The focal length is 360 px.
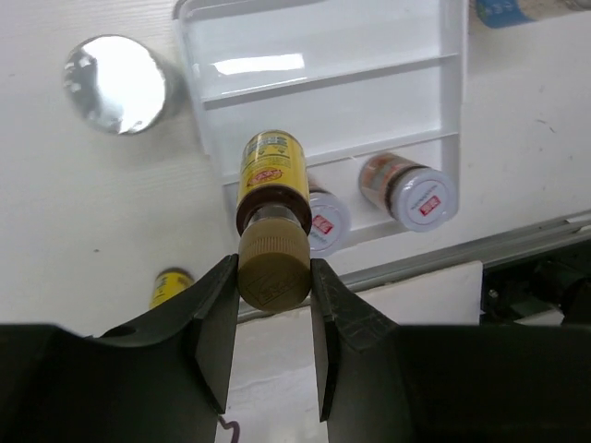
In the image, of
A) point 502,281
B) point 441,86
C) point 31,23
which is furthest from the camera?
point 502,281

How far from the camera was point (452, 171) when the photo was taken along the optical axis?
429 mm

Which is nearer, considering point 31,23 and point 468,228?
point 31,23

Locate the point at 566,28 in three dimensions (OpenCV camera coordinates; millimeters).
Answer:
(316, -224, 409)

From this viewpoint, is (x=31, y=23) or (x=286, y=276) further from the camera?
(x=31, y=23)

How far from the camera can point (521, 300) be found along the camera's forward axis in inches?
21.02

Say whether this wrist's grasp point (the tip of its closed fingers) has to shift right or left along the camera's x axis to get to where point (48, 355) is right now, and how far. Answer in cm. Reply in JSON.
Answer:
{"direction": "left", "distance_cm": 1.9}

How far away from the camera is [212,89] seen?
0.355 m

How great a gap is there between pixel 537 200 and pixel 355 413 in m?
0.544

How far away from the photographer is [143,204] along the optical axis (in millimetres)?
389

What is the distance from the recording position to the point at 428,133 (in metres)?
0.418

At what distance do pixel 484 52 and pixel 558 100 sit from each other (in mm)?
125

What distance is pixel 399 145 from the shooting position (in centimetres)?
41.6

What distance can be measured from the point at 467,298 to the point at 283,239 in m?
0.472

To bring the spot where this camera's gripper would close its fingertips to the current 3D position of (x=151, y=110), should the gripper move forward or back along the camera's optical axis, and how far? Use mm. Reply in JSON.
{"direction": "forward", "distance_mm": 74}

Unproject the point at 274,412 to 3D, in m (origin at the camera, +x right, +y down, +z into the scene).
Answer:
(-0.020, 0.273, 0.526)

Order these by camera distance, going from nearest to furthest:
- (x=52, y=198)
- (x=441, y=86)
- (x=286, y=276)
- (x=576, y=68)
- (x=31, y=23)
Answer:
(x=286, y=276)
(x=31, y=23)
(x=52, y=198)
(x=441, y=86)
(x=576, y=68)

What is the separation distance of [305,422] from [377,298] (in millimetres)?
229

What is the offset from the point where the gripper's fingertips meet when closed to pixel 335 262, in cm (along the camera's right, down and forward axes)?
(6.5, 3.1, 31.2)

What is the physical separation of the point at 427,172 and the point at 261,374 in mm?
344

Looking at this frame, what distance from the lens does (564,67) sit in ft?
1.398

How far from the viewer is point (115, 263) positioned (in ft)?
1.334

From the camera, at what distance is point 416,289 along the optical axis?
1.620 ft

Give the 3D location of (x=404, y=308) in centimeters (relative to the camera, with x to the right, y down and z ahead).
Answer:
(16.0, 11.6, 50.1)

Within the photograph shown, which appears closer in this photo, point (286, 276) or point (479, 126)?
point (286, 276)

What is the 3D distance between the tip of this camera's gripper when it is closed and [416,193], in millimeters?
228

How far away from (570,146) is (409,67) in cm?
25.8
